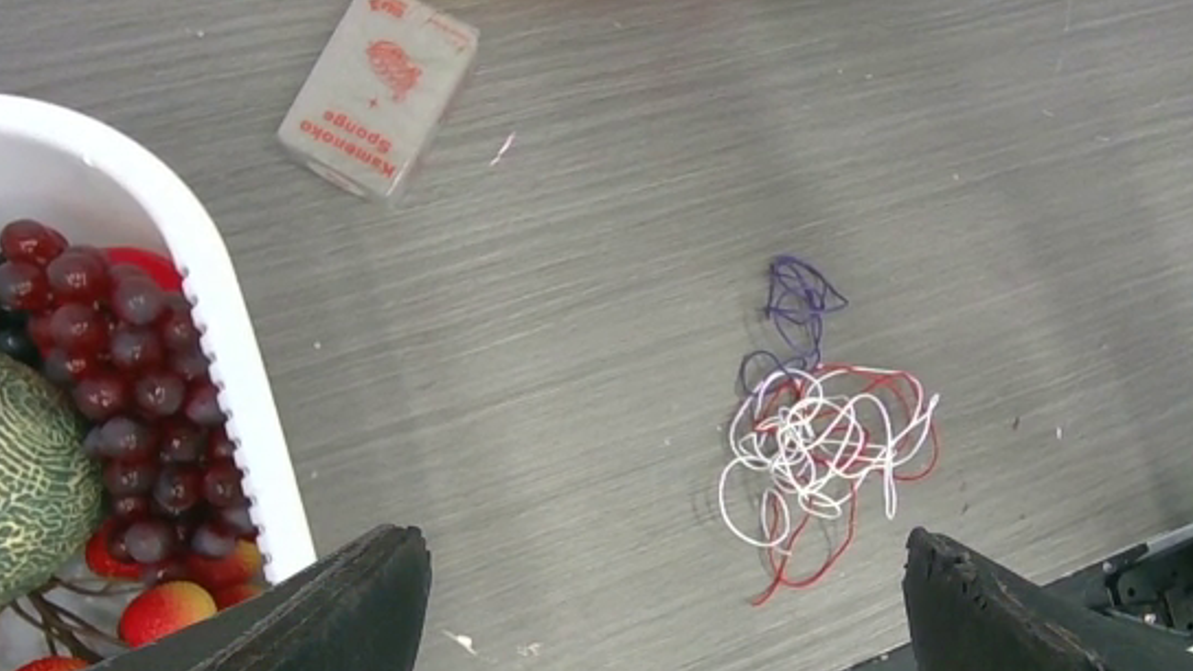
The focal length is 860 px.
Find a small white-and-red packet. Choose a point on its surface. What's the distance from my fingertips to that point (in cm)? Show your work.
Where the fingertips would meet: pixel (664, 542), depth ≈ 14.9 cm
Small white-and-red packet: pixel (367, 112), depth ≈ 47.4 cm
Forward = object depth - fingertip depth = 47.4 - 14.9 = 32.5 cm
Right of the fingertips ≈ -17.2 cm
Down from the fingertips ≈ -19.8 cm
Straight-line distance = √(forward² + right² + down²) = √(32.5² + (-17.2)² + (-19.8)²) = 41.8 cm
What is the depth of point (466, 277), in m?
0.51
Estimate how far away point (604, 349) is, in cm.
52.7
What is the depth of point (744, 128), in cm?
56.0
